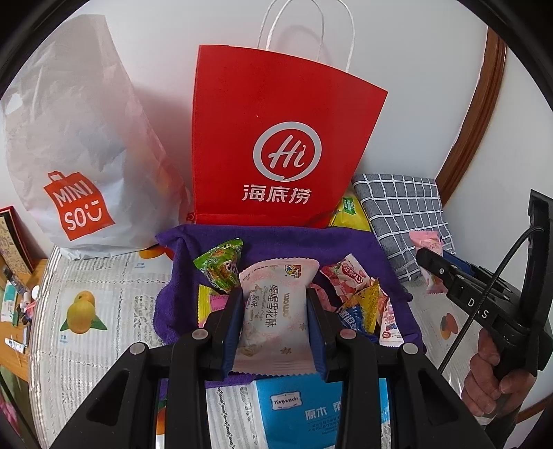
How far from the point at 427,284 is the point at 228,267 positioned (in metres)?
0.217

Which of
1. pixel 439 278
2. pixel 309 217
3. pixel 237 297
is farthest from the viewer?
pixel 309 217

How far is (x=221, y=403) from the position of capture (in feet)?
0.575

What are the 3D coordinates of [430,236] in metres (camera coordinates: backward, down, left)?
(-0.189, -0.004, -0.175)

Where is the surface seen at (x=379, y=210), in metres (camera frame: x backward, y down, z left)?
(-0.372, -0.056, -0.207)

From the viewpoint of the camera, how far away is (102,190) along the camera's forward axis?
17.3cm

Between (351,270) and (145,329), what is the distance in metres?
0.303

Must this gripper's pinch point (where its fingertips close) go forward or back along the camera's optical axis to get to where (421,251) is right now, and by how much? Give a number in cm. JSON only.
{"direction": "forward", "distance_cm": 4.3}

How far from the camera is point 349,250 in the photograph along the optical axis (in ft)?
1.149

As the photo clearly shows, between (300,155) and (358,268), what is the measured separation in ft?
0.668

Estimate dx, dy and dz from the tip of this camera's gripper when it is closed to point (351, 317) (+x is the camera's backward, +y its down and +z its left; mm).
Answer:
(-111, 63, -99)

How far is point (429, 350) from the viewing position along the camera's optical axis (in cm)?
25.6

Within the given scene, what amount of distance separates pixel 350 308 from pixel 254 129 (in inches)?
9.59

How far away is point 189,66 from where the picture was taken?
0.217 meters

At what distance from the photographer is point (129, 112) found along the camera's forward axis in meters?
0.155

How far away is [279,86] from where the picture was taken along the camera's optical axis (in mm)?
174

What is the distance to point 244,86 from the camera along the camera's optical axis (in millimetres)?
167

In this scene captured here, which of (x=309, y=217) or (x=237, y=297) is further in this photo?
(x=309, y=217)

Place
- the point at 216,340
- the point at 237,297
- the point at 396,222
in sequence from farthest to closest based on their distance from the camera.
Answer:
1. the point at 396,222
2. the point at 237,297
3. the point at 216,340

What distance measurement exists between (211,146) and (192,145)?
21mm

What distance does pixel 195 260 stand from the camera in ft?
0.919

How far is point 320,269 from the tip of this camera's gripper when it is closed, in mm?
206

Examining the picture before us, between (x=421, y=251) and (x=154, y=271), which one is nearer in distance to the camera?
(x=421, y=251)

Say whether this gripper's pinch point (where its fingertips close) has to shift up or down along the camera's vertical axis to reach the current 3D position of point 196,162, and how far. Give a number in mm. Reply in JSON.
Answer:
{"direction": "up", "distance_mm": 125}

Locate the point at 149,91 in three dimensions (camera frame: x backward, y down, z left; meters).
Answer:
(-0.225, -0.229, 0.189)

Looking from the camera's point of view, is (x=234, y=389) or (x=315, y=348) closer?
(x=315, y=348)

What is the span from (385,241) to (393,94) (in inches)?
12.15
